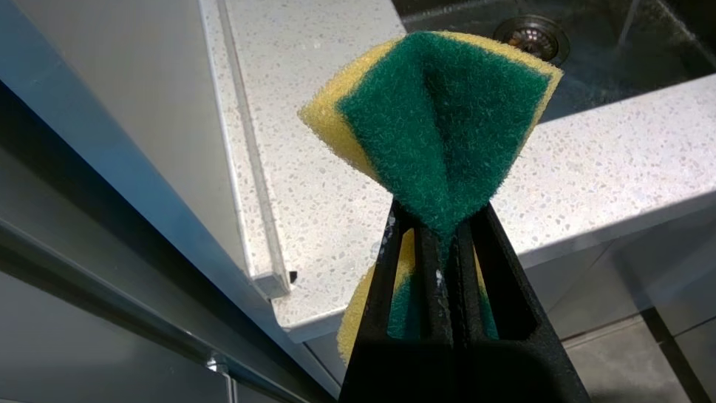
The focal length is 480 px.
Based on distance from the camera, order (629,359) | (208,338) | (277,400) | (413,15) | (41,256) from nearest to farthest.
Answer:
(41,256) → (208,338) → (277,400) → (413,15) → (629,359)

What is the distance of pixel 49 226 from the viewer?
0.185m

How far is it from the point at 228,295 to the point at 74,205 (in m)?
0.112

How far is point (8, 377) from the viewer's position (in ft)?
0.536

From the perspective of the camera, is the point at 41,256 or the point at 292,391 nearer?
the point at 41,256

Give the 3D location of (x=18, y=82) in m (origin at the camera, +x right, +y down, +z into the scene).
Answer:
(-0.094, -0.033, 0.142)

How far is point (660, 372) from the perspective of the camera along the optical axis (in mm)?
1058

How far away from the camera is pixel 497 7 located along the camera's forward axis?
76.3cm

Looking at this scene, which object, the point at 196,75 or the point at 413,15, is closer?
the point at 196,75

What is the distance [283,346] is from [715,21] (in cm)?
74.2

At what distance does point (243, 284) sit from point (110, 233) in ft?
0.279

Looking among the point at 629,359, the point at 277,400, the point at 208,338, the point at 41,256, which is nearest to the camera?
the point at 41,256

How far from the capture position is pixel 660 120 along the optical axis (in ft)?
1.220

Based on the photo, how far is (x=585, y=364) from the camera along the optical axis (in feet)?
3.589

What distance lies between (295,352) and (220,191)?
0.512 ft

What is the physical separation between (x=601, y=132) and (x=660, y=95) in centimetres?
6.8

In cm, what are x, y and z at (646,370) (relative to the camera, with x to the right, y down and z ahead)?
(68.1, 39.7, 106.5)

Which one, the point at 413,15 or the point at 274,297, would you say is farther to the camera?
the point at 413,15

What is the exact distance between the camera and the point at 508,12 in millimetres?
765

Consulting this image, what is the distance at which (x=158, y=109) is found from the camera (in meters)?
0.215

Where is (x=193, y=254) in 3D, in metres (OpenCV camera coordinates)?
(-0.080, 0.026, 0.244)

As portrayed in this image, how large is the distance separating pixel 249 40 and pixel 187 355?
28.1 cm

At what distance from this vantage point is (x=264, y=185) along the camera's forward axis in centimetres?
36.8
